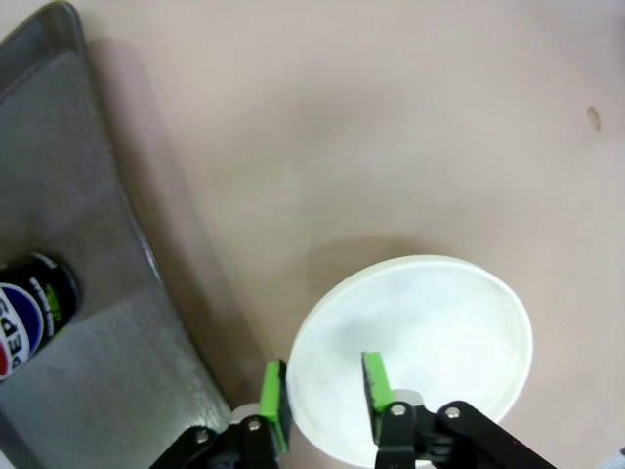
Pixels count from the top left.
In this image, the depth of pixel [414, 354] is roughly 15.7 centimetres.
Measured from the camera, pixel [87, 189] is 16.4 centimetres away.
The segment joining pixel [476, 274] and pixel [87, 189] has a length of 19.7 centimetres.
The estimated distance from pixel [607, 235] to pixel [339, 437] is 20.3 centimetres.
